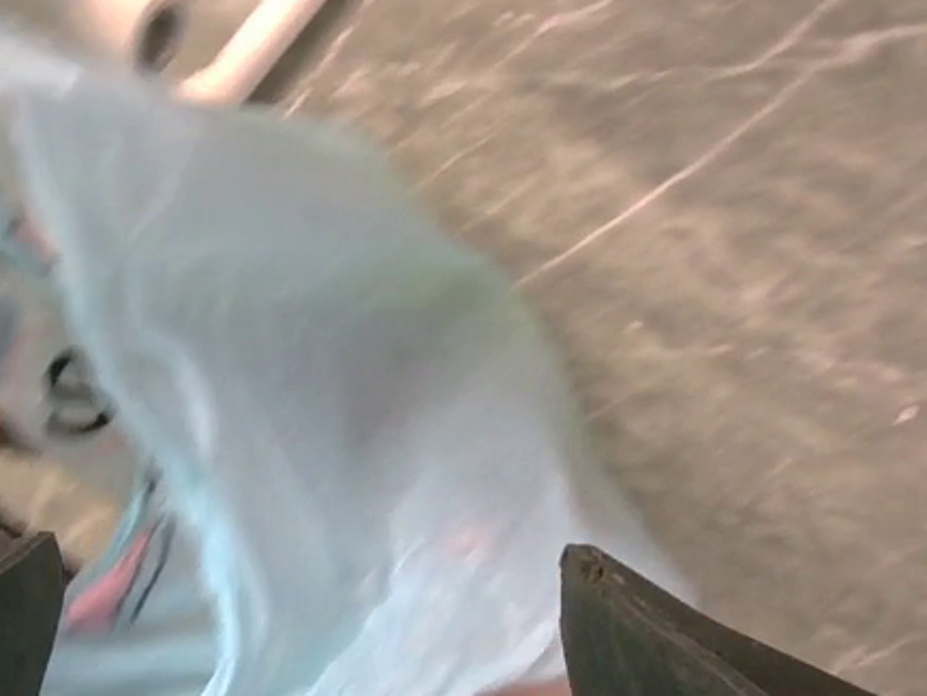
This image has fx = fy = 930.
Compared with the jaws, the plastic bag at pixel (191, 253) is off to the left.
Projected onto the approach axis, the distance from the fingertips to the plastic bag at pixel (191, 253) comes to 11 centimeters.
